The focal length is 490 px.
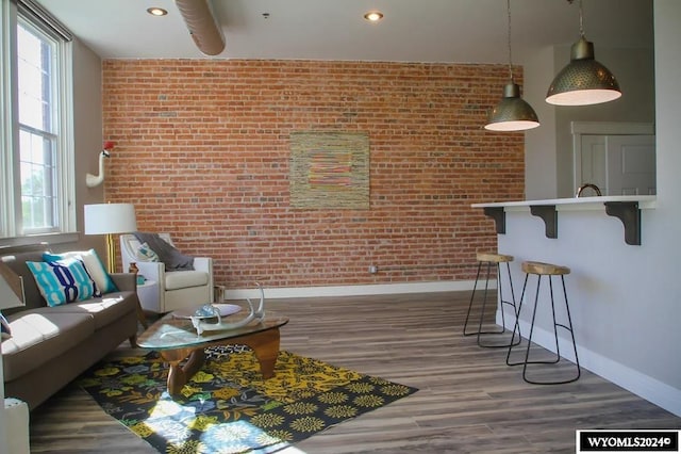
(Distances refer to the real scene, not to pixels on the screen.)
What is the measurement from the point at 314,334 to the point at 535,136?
3.95 m

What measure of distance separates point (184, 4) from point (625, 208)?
3334 millimetres

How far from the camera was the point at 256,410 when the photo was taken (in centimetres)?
261

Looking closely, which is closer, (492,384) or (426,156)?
(492,384)

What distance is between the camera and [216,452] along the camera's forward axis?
7.09 ft

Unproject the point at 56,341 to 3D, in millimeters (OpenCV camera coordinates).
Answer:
(-1494, 603, 2557)

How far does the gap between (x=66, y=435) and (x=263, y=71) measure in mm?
4688

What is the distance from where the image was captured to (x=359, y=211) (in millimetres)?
6180

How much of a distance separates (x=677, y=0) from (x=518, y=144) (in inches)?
157

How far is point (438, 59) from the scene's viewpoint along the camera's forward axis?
20.2 ft

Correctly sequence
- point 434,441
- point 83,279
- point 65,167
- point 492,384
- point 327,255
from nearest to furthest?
point 434,441 → point 492,384 → point 83,279 → point 65,167 → point 327,255

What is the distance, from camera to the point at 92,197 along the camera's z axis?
549 cm

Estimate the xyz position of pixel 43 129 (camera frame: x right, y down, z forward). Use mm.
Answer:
(-2858, -936, 4664)

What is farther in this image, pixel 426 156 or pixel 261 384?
pixel 426 156

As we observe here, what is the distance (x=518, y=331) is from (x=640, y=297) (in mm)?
1298

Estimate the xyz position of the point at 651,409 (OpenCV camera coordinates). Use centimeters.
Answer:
(164, 96, 255)

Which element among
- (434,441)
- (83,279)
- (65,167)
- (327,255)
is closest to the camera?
(434,441)

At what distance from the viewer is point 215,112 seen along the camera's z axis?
596 cm

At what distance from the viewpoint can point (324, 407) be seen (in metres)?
2.64

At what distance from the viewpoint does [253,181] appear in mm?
6031

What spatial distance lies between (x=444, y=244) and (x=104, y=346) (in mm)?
4292

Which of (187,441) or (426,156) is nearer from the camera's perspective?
(187,441)

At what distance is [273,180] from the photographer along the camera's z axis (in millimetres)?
6055
